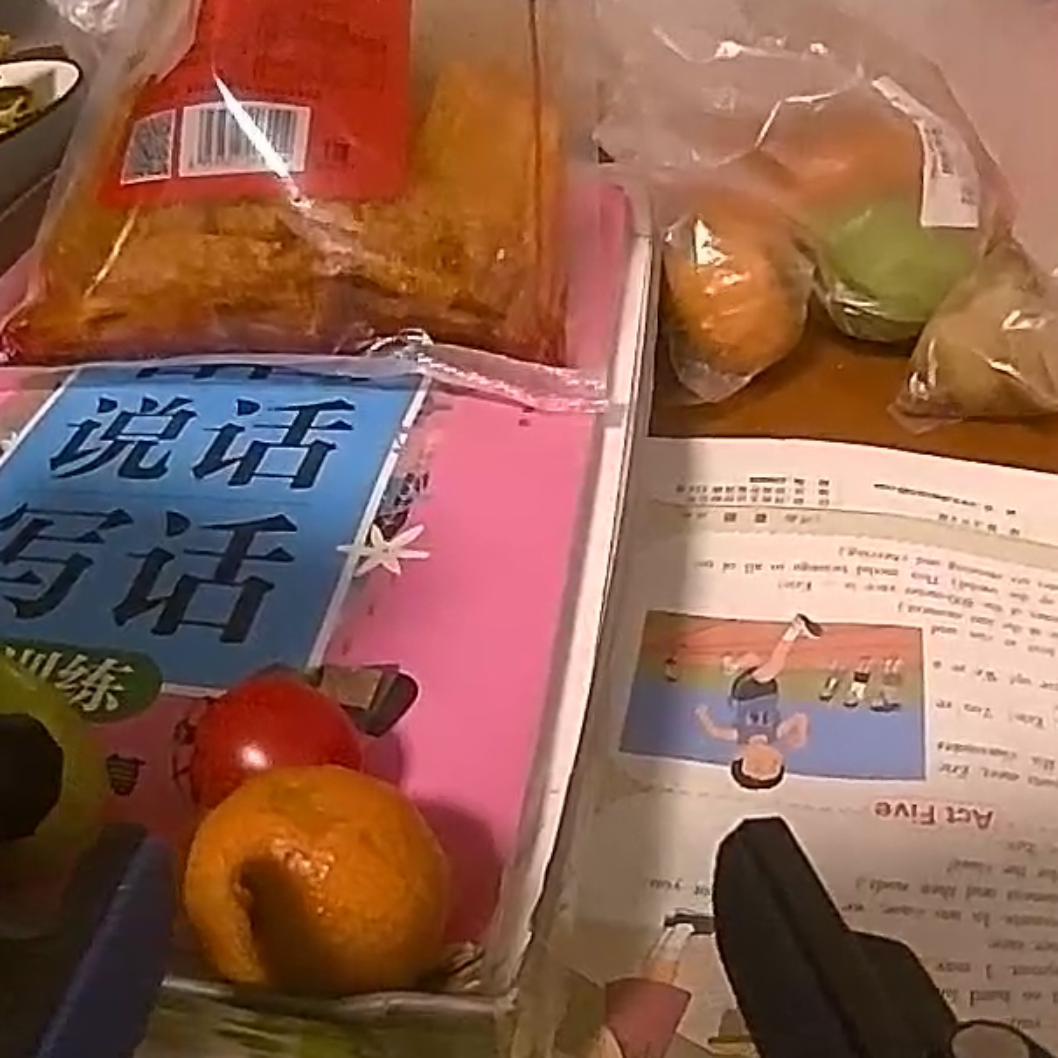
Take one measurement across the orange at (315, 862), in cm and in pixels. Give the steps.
Real size ~ 3.2 cm
Edges: (315, 766), (315, 994)
Size in pixels = 994 - 766 = 228 px
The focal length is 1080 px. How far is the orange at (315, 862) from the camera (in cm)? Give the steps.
Depth = focal length * real size / size in pixels = 1080 * 3.2 / 228 = 15.2 cm
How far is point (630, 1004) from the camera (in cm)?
16.7
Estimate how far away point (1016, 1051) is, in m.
0.070
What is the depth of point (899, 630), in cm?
21.7
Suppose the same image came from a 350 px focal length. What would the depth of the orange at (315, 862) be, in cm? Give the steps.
Depth = focal length * real size / size in pixels = 350 * 3.2 / 228 = 4.9 cm
